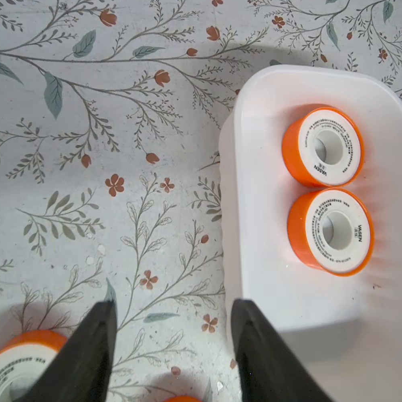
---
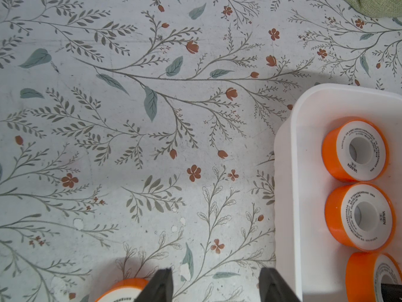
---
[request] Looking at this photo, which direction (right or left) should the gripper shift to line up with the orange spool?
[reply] Right.
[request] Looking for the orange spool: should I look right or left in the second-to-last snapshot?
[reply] Left.
